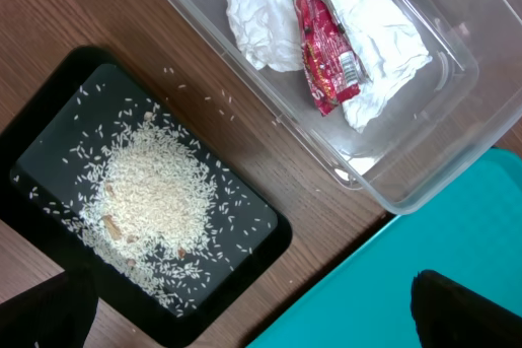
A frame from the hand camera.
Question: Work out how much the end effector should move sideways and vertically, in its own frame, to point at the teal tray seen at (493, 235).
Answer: 27.8 cm right, 17.0 cm down

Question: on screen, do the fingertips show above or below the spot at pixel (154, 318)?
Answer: above

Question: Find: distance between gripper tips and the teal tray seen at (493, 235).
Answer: 40.4 cm

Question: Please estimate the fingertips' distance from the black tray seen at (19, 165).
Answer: 34.9 cm

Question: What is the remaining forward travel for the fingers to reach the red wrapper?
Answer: 25.6 cm

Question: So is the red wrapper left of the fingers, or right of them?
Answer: right

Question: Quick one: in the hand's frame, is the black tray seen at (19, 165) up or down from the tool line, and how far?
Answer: 7.7 cm down

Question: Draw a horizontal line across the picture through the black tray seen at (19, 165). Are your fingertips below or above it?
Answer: below

